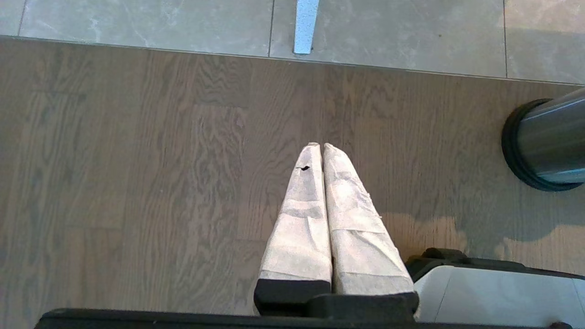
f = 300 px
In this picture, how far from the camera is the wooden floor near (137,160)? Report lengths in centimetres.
68.5cm

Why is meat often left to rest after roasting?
Resting lets the juices settle back through the meat so it stays moist when cut.

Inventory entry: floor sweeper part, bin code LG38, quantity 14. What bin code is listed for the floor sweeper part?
The bin code listed is LG38.

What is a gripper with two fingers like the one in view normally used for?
Grasping and holding objects

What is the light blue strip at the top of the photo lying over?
The light blue strip is over the grey tiles.

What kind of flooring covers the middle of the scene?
The middle of the scene is covered by brown wood-look flooring.

